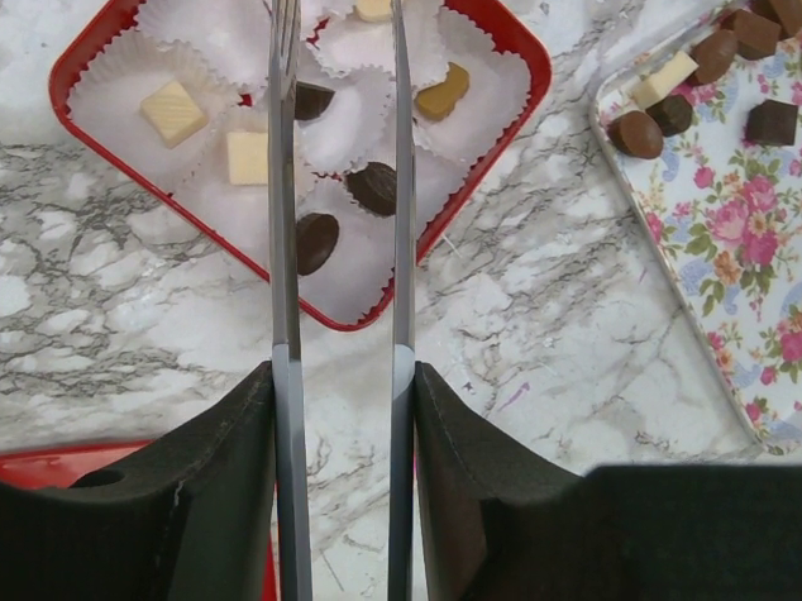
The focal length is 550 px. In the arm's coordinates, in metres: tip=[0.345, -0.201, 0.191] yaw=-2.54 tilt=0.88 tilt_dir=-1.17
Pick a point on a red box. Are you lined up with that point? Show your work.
Red box: at (492, 18)
Spot straight below the gripper: (287, 332)
Error right in the image ~ 0.104 m
Error up in the image ~ 0.167 m
Image right, in the arm's axes = (cos(yaw), sin(yaw)) = (cos(-2.54), sin(-2.54)) = (-0.824, -0.566)
Image up, in the arm's axes = (-sin(yaw), cos(yaw)) = (0.566, -0.824)
Move = error right * image right + error up * image up = 0.104 * (-0.824, -0.566) + 0.167 * (0.566, -0.824) = (0.009, -0.196) m
New position = tip + move = (0.345, -0.201) + (0.009, -0.196) = (0.354, -0.397) m
Distance to move = sqrt(0.009**2 + (-0.196)**2) = 0.196 m
Lined up (within 0.02 m)? 0.196 >= 0.02, so no
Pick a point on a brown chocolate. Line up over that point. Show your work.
Brown chocolate: at (634, 132)
Spot straight below the gripper: (287, 332)
Error right in the image ~ 0.212 m
Error up in the image ~ 0.122 m
Image right, in the arm's axes = (cos(yaw), sin(yaw)) = (cos(-2.54), sin(-2.54)) = (-0.824, -0.566)
Image up, in the arm's axes = (-sin(yaw), cos(yaw)) = (0.566, -0.824)
Move = error right * image right + error up * image up = 0.212 * (-0.824, -0.566) + 0.122 * (0.566, -0.824) = (-0.106, -0.221) m
New position = tip + move = (0.345, -0.201) + (-0.106, -0.221) = (0.239, -0.422) m
Distance to move = sqrt((-0.106)**2 + (-0.221)**2) = 0.245 m
Lined up already (within 0.02 m)? 0.245 >= 0.02, so no
